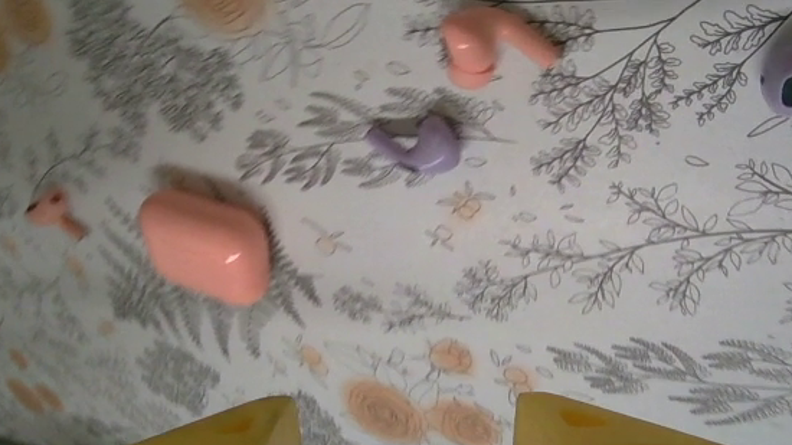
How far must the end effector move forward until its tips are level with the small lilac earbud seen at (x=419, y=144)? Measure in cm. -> around 9.0 centimetres
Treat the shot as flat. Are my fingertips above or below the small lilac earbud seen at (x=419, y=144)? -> below
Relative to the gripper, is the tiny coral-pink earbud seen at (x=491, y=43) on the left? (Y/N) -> N
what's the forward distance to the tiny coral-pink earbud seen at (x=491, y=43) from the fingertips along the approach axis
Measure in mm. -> around 80 millimetres
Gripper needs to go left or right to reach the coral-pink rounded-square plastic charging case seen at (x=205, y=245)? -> left
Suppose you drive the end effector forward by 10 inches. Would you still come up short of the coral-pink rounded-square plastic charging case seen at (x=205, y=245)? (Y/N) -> N
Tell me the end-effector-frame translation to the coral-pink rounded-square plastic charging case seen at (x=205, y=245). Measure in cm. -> 7.6 centimetres left / 3.6 centimetres down / 12.3 centimetres forward
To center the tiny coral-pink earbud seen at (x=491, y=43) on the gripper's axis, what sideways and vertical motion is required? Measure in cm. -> 2.3 centimetres right / 4.8 centimetres up
